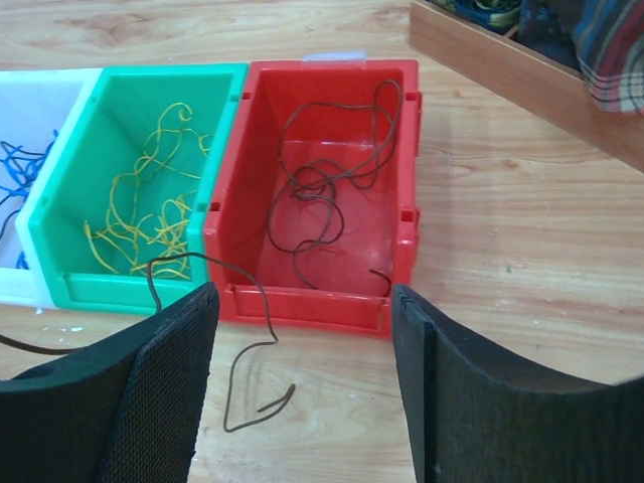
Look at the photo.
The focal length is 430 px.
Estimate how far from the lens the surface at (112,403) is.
approximately 7.3 cm
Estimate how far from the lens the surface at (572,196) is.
approximately 31.3 cm
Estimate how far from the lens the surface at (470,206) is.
approximately 32.1 cm
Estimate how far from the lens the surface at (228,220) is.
approximately 26.5 cm
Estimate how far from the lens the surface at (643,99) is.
approximately 26.6 cm
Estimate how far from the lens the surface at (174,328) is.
approximately 10.3 cm
